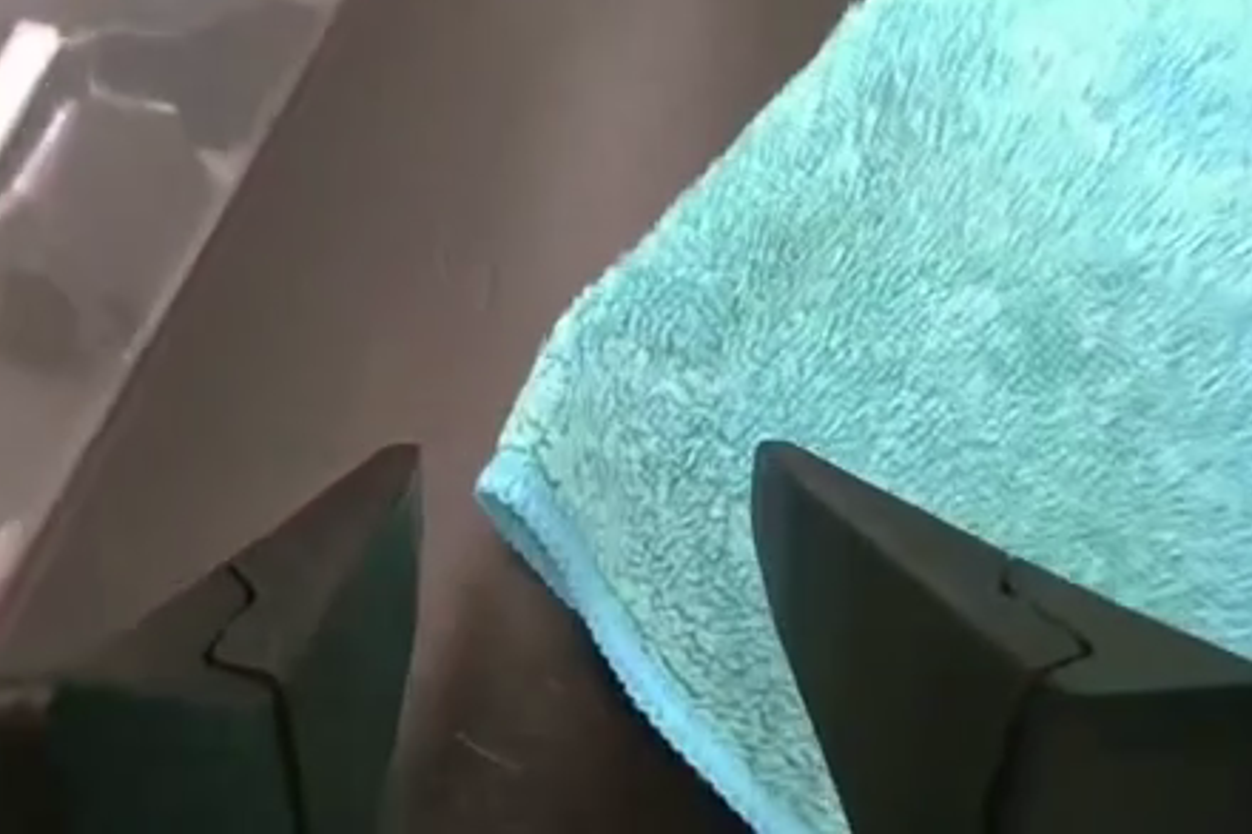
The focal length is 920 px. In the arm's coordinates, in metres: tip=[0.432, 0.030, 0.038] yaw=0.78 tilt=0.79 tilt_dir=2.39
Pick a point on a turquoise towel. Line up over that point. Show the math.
Turquoise towel: at (1022, 277)
Where the gripper would land: (585, 547)
Offset right in the image ≈ 0.075 m
Offset up in the image ≈ 0.044 m
Image right, in the arm's axes = (cos(yaw), sin(yaw)) = (cos(0.78), sin(0.78)) = (0.711, 0.703)
Image up, in the arm's axes = (-sin(yaw), cos(yaw)) = (-0.703, 0.711)
Move = offset right * image right + offset up * image up = 0.075 * (0.711, 0.703) + 0.044 * (-0.703, 0.711) = (0.022, 0.084) m
New position = tip + move = (0.432, 0.030) + (0.022, 0.084) = (0.454, 0.114) m
Distance to move = sqrt(0.022^2 + 0.084^2) = 0.087 m
Already lined up (within 0.02 m)? 0.087 >= 0.02, so no
